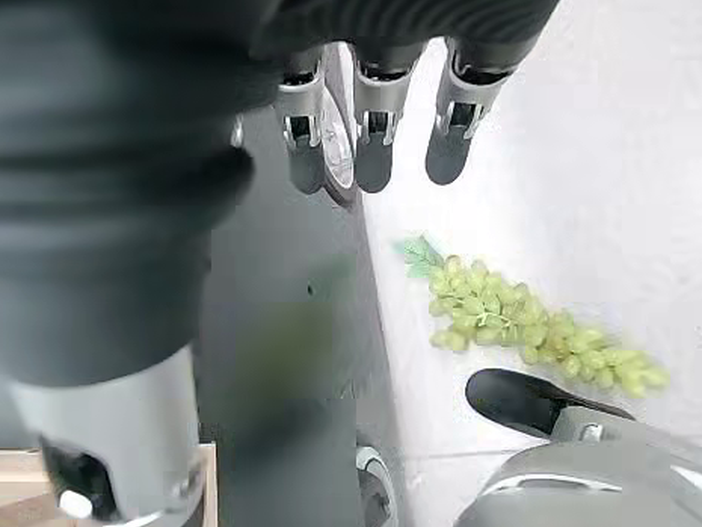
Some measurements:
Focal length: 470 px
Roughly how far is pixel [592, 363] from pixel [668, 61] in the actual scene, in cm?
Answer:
38.7 cm.
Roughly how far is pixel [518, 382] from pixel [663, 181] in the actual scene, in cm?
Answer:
29.6 cm.
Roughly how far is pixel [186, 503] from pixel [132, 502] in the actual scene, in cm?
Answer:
1.0 cm.
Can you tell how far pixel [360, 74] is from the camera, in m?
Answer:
0.161 m.
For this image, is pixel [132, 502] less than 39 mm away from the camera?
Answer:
No.
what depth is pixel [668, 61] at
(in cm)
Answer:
64.2 cm.
